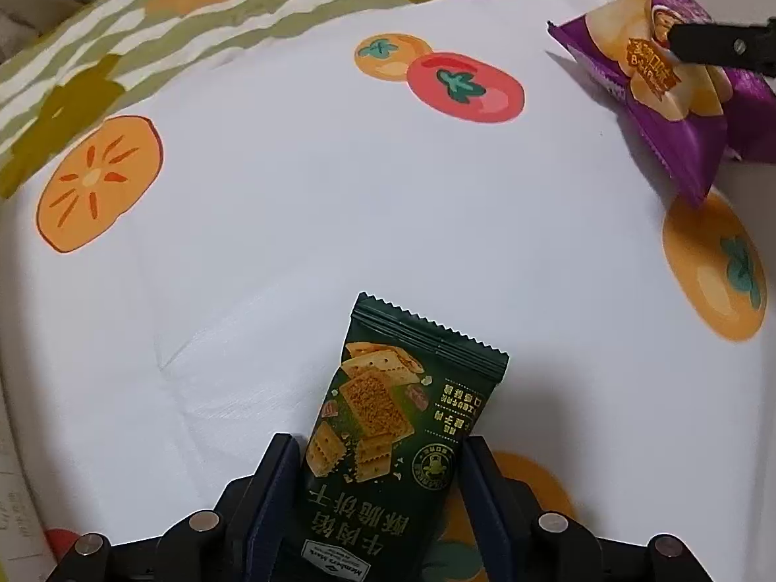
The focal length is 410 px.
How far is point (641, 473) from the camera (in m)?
0.113
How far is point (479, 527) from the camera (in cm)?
8.5
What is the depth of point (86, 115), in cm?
39.8
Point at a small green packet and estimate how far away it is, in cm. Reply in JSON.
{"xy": [411, 387], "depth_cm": 10.7}
